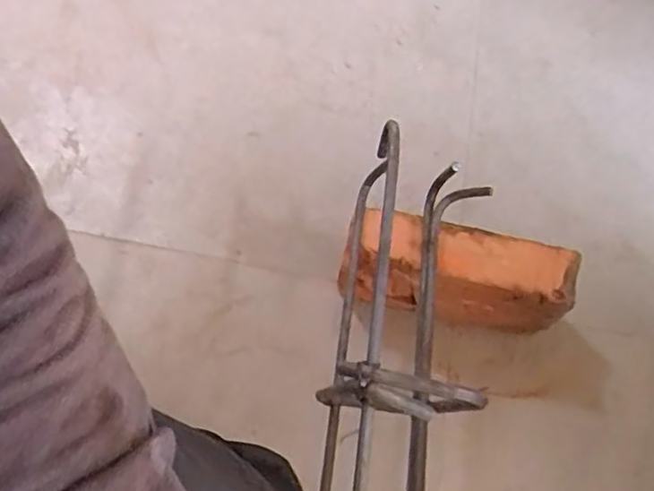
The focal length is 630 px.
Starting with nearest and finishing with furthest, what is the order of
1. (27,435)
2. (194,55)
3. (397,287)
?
(27,435) → (397,287) → (194,55)

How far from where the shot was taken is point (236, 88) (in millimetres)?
678

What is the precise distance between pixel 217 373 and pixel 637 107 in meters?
0.522

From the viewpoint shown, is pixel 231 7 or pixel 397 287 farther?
pixel 231 7

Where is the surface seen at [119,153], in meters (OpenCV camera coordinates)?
(-0.209, -0.093, 0.633)

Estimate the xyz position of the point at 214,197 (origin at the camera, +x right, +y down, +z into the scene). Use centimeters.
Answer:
(-11.1, -4.7, 61.9)

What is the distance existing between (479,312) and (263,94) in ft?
1.064

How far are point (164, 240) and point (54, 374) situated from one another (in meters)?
0.344

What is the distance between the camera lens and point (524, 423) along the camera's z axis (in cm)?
55.1

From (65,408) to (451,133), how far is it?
50.8 centimetres

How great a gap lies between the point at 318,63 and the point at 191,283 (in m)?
0.284

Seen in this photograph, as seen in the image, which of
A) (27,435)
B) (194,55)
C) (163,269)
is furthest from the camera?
(194,55)

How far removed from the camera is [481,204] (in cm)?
63.2

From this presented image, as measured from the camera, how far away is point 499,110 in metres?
0.676

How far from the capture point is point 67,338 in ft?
0.894

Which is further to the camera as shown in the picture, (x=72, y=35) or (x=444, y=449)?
(x=72, y=35)

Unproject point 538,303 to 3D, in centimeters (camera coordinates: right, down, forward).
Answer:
(17.0, 4.6, 50.3)

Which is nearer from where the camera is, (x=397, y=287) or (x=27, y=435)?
(x=27, y=435)

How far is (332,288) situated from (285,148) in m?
0.160

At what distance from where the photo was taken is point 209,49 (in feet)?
2.293

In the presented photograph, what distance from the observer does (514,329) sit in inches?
22.35

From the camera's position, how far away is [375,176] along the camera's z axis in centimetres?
49.8

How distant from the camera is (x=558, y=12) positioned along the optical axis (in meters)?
0.744
